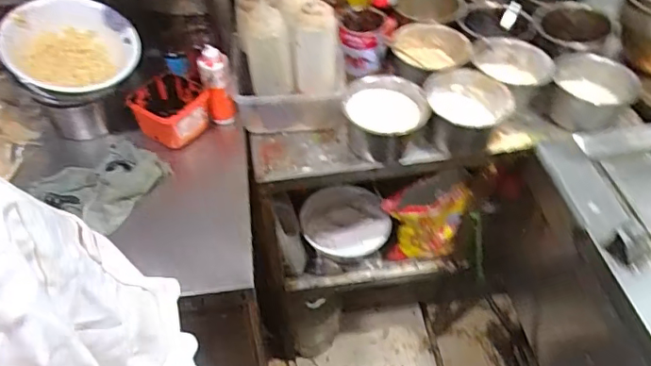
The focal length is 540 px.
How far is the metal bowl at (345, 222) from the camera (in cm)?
132.1
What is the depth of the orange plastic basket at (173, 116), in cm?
103.3
